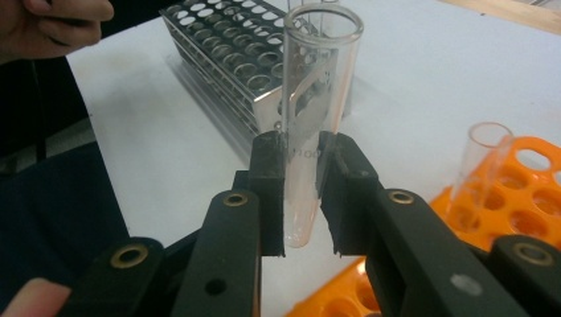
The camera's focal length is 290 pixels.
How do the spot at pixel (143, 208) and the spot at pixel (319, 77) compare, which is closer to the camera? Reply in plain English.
The nearer to the camera, of the spot at pixel (143, 208) and the spot at pixel (319, 77), is the spot at pixel (319, 77).
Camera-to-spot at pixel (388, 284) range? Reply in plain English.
The camera is separated from the spot at pixel (388, 284) by 0.07 metres.
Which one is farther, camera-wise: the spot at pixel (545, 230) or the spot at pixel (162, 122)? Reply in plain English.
Between the spot at pixel (545, 230) and the spot at pixel (162, 122), the greater distance from the camera belongs to the spot at pixel (162, 122).
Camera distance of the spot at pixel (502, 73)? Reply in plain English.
The camera is separated from the spot at pixel (502, 73) by 0.30 metres.
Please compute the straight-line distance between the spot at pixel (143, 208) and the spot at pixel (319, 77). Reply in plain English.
Between the spot at pixel (143, 208) and the spot at pixel (319, 77), the distance is 0.24 metres.
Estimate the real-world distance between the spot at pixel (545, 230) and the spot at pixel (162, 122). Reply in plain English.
The spot at pixel (162, 122) lies at a distance from the spot at pixel (545, 230) of about 0.34 metres.
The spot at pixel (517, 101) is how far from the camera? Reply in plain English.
The spot at pixel (517, 101) appears at a camera distance of 0.28 metres.
